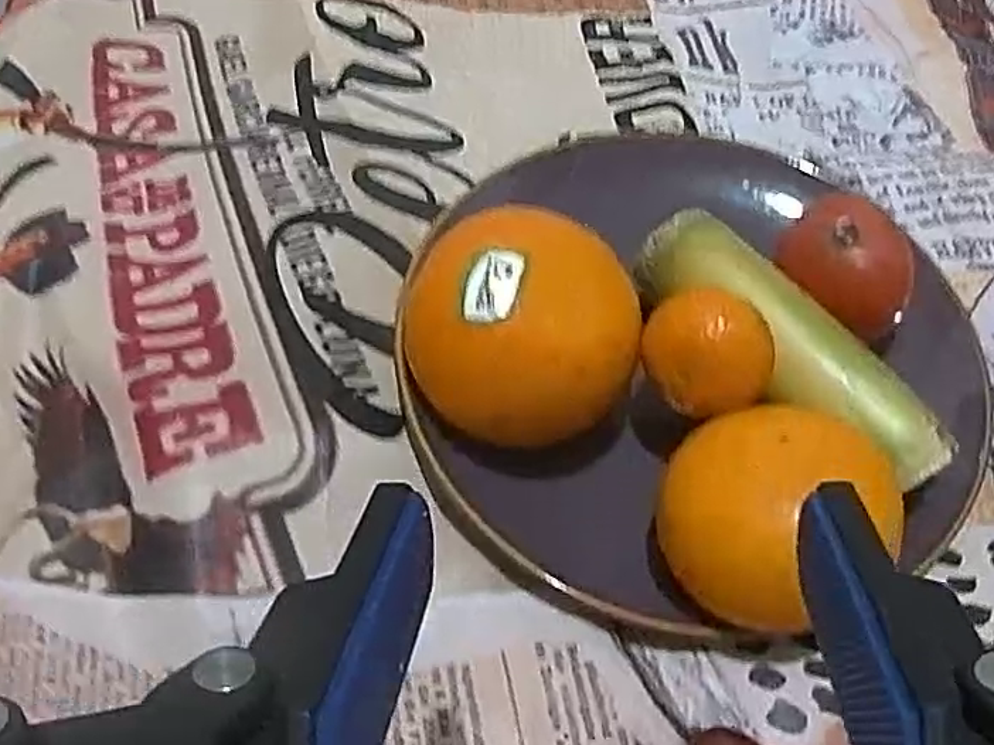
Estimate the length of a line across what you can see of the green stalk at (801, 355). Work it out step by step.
True size ≈ 11.2 cm
Opposite edges: (648, 236), (944, 466)
Size in pixels = sqrt((944 - 648)^2 + (466 - 236)^2) = 375 px
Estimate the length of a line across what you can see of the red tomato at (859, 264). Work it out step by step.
True size ≈ 4.6 cm
Opposite edges: (802, 215), (907, 306)
Size in pixels = sqrt((907 - 802)^2 + (306 - 215)^2) = 139 px
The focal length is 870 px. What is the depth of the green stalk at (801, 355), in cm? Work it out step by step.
Distance from the camera = focal length * true size / size in pixels = 870 * 11.2 / 375 = 26.0 cm
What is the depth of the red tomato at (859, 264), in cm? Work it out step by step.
Distance from the camera = focal length * true size / size in pixels = 870 * 4.6 / 139 = 28.8 cm
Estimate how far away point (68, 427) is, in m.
0.22
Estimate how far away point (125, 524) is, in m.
0.21
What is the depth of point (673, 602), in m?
0.22
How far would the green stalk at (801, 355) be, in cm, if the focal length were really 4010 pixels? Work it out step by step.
Distance from the camera = focal length * true size / size in pixels = 4010 * 11.2 / 375 = 119.8 cm
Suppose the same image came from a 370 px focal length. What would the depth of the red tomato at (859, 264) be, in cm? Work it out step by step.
Distance from the camera = focal length * true size / size in pixels = 370 * 4.6 / 139 = 12.2 cm
